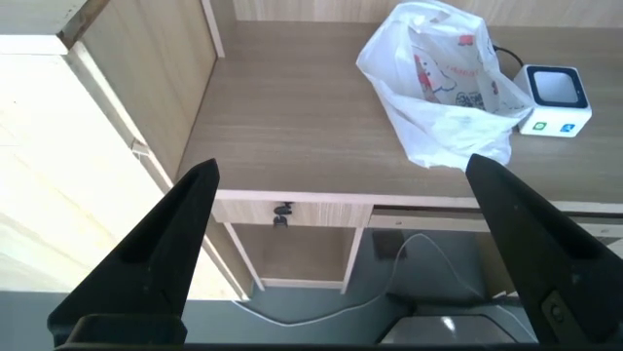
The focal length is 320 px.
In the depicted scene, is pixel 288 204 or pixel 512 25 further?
pixel 512 25

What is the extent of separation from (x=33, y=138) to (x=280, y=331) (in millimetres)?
860

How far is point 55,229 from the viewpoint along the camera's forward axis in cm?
62.3

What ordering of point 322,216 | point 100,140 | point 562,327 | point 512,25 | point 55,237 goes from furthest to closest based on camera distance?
point 512,25, point 55,237, point 322,216, point 100,140, point 562,327

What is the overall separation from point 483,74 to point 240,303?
94.6cm

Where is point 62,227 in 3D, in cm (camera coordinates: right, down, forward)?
(-46.6, 8.1, 61.7)

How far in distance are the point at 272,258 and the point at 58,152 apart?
72.9 cm

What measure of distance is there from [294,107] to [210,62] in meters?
0.203

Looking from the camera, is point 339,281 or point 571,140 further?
point 339,281

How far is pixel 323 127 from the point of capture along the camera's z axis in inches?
22.59

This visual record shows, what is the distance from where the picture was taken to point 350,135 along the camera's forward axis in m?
0.564

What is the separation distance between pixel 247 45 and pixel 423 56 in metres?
0.371

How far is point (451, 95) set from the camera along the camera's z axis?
613mm

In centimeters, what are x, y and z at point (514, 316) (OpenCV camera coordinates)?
(66.5, 42.6, 105.7)

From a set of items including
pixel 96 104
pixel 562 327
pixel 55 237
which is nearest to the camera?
pixel 562 327

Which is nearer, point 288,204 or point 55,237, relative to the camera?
point 288,204

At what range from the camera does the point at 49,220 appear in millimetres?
594

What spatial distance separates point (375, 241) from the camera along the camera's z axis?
1.208 metres

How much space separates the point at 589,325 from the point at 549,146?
0.602m

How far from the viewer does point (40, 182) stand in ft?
1.591

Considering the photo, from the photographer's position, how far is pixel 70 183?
48.4 cm

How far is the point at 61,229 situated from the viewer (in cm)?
62.2

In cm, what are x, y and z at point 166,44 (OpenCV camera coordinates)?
(-20.8, -20.4, 47.3)
